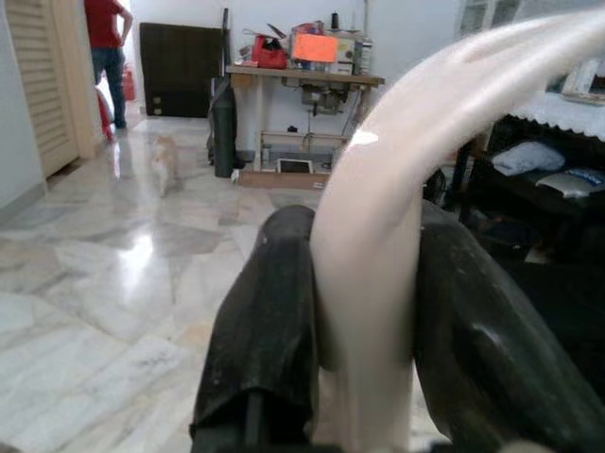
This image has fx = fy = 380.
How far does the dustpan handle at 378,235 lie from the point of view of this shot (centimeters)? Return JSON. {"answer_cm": 6.3}
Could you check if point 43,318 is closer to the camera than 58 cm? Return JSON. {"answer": false}
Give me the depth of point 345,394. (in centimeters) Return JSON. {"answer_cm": 7.5}
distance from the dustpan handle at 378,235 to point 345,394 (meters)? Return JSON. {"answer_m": 0.035}
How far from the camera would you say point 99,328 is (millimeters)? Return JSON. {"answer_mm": 1190}
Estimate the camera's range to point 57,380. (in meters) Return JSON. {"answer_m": 1.009}
